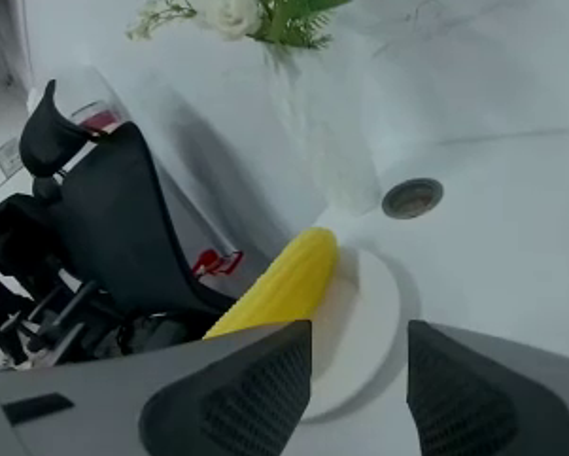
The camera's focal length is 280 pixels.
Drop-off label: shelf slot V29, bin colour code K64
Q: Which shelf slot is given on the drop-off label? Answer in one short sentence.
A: The shelf slot is V29.
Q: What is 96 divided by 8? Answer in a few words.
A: It is 12
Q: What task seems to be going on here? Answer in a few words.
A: Picking up or placing the corn
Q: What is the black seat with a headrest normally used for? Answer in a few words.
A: Sitting on
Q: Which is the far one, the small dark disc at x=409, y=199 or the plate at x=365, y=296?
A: small dark disc
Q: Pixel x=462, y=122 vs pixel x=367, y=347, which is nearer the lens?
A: pixel x=367, y=347
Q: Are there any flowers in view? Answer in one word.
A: Yes
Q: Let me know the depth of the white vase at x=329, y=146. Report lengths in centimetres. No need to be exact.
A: 27
